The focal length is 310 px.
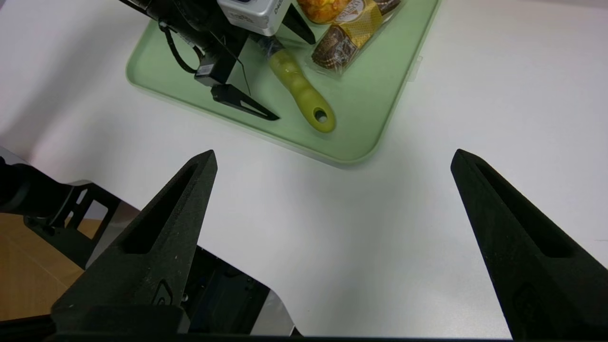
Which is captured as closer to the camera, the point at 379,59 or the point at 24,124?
the point at 379,59

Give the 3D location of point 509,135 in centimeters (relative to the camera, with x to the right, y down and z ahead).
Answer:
(18.5, -3.4, 27.9)

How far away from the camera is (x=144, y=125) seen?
41.5 centimetres

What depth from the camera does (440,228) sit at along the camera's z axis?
27.7cm

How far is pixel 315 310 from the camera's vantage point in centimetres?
29.2

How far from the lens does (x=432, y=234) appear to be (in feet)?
0.911

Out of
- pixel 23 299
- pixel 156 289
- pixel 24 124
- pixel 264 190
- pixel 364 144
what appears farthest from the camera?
pixel 23 299

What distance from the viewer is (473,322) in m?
0.252

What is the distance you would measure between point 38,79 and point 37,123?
0.283 feet

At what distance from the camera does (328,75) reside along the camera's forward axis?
347mm

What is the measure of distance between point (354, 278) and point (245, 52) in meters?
0.298

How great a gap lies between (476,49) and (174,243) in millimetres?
335

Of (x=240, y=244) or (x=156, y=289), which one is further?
(x=240, y=244)

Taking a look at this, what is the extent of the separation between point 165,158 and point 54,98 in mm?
263

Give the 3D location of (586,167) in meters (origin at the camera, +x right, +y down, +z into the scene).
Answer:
(0.234, -0.004, 0.255)

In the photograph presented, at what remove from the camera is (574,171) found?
0.843ft

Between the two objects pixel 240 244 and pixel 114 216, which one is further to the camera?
pixel 114 216

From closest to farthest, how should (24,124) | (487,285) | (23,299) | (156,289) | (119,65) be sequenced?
(156,289)
(487,285)
(119,65)
(24,124)
(23,299)

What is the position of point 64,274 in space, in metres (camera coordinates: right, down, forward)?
(-1.075, 0.451, 1.355)

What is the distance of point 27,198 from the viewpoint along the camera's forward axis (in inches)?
19.80

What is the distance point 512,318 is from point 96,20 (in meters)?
0.652

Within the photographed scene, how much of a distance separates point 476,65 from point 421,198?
0.475 feet

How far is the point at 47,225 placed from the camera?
55.2 centimetres
